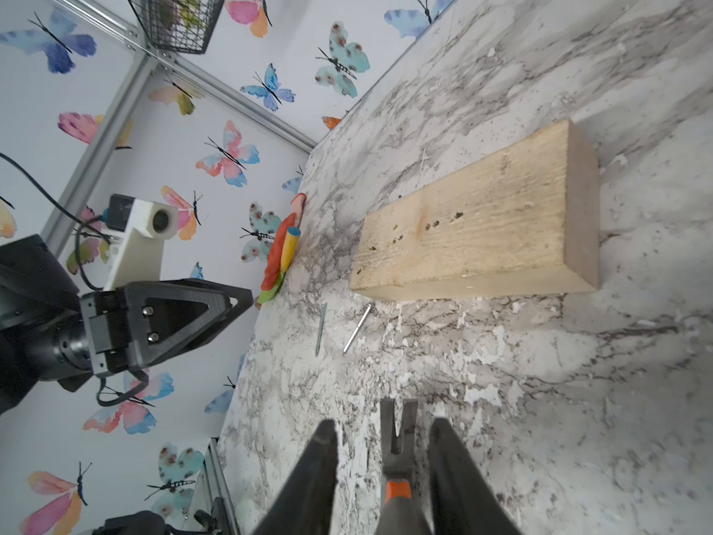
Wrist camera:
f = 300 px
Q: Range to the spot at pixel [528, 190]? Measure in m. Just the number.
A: 0.160
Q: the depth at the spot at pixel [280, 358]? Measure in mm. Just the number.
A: 512
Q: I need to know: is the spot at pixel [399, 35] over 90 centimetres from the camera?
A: No.
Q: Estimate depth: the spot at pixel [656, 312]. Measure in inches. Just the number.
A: 5.0
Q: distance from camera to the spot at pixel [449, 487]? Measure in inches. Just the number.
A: 2.8
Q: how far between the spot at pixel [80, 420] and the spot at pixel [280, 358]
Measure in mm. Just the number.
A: 446
